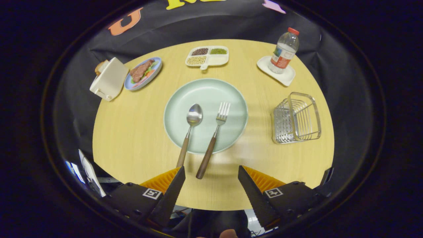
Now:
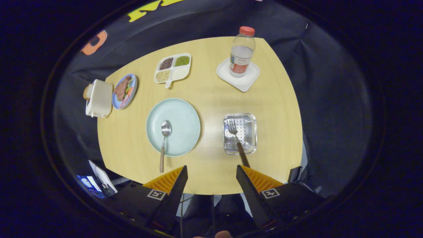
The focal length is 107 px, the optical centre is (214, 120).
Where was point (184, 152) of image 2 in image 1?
[217, 149]
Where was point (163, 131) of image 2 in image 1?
[191, 117]
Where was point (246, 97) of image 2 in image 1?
[288, 91]
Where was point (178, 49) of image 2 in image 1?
[212, 42]
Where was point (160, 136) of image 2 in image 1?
[184, 124]
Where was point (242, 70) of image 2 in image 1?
[285, 65]
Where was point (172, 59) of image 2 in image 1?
[206, 48]
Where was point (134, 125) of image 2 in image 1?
[146, 110]
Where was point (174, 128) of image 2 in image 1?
[207, 115]
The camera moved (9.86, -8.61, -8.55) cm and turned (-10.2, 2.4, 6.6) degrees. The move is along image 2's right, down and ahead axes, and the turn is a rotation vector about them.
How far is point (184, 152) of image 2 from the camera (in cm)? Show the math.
Same point in image 1: (217, 149)
Lens distortion: too large to triangulate
Depth ≈ 31.0 cm
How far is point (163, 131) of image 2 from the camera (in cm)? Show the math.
Same point in image 1: (191, 117)
Lens distortion: too large to triangulate
Depth ≈ 33.4 cm
